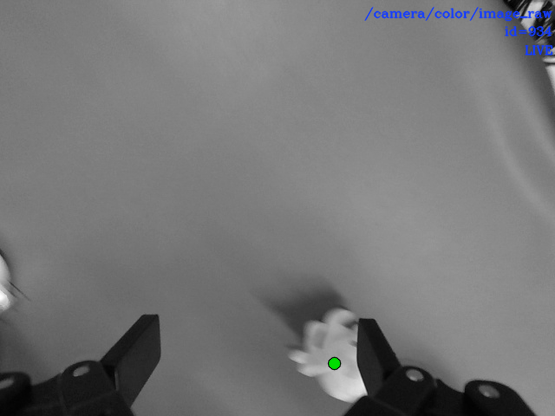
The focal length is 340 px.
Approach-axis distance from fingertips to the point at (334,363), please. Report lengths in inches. ~14.7 inches
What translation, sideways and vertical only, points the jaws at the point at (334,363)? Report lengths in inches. Right: 3.9 inches, down: 8.8 inches
